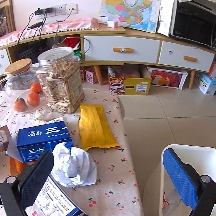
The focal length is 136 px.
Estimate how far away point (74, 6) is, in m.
0.766
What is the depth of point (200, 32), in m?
0.610
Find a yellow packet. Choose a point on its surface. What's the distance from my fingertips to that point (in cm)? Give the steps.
Where the fingertips would meet: at (108, 148), depth ≈ 13.1 cm
Yellow packet: at (96, 128), depth ≈ 29.0 cm
Forward = object depth − fingertip depth = 29.0 − 13.1 = 15.9 cm
Right of the fingertips ≈ -2.7 cm
Down from the fingertips ≈ -0.2 cm
Straight-line distance = √(forward² + right² + down²) = √(15.9² + (-2.7)² + (-0.2)²) = 16.1 cm
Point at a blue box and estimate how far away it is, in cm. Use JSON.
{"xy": [45, 141], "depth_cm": 22.1}
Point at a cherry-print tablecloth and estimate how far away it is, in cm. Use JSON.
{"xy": [111, 205], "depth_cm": 19.7}
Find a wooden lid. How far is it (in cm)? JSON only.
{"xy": [18, 66], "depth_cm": 28.8}
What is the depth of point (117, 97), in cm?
40.6
